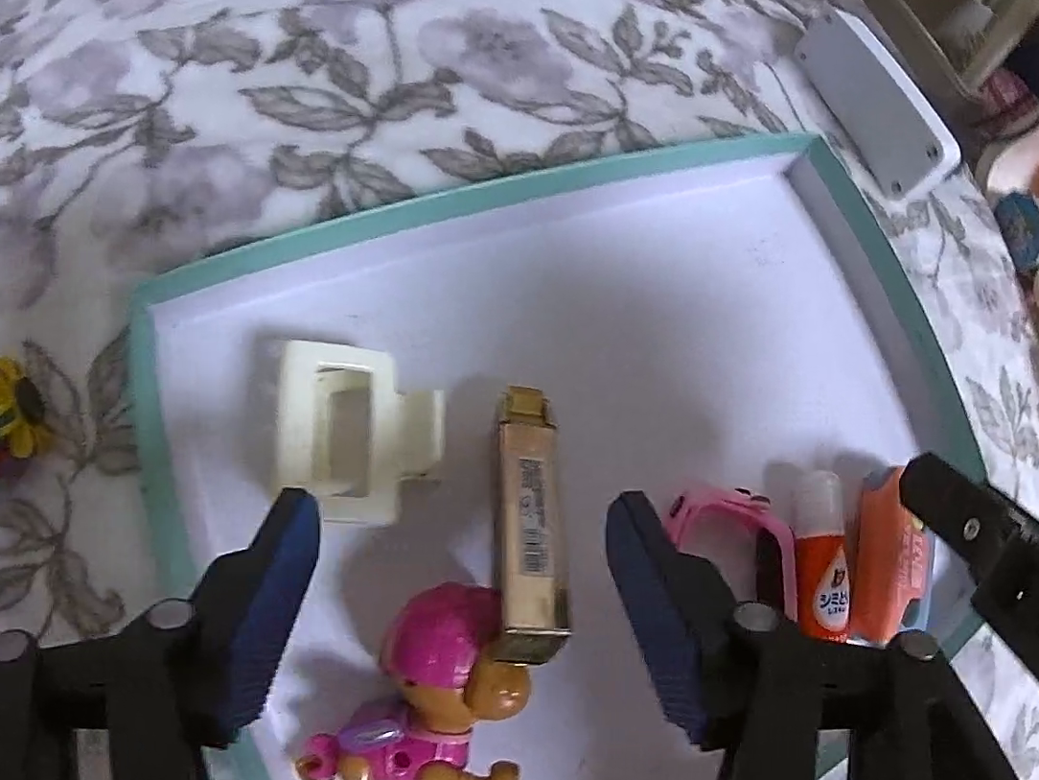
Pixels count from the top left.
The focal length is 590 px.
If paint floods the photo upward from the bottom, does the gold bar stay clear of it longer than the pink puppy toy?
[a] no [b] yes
[b] yes

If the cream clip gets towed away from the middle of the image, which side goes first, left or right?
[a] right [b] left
[b] left

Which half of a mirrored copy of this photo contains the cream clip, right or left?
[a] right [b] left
[a] right

